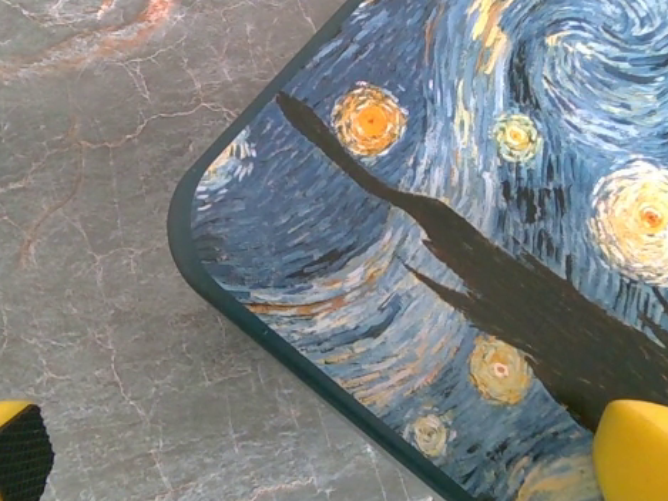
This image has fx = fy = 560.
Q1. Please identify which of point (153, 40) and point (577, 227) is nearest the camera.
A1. point (577, 227)

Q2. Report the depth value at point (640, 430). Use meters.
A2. 0.085 meters

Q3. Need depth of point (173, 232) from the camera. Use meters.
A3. 0.087 meters

